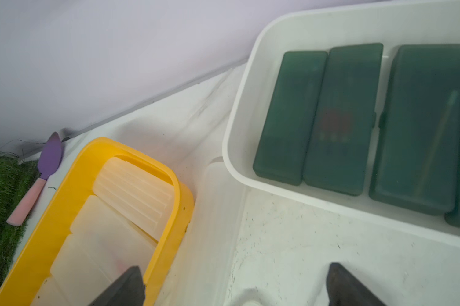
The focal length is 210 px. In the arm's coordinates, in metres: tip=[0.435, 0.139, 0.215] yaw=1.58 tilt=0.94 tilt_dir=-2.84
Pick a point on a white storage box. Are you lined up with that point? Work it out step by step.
White storage box: at (237, 132)
Spot straight below the gripper: (289, 264)
Error right in the image ≈ -0.047 m
Error up in the image ≈ 0.155 m
Image right, in the arm's axes = (cos(yaw), sin(yaw)) = (cos(1.58), sin(1.58)) = (-0.009, 1.000)
Image up, in the arm's axes = (-sin(yaw), cos(yaw)) = (-1.000, -0.009)
Move = error right · image right + error up · image up = -0.047 · (-0.009, 1.000) + 0.155 · (-1.000, -0.009) = (-0.155, -0.048) m
Target = tip + move = (0.435, 0.139) + (-0.155, -0.048) = (0.280, 0.091) m
Length of the move = √((-0.155)² + (-0.048)²) = 0.162 m
Lined up (within 0.02 m)? 0.162 ≥ 0.02, so no
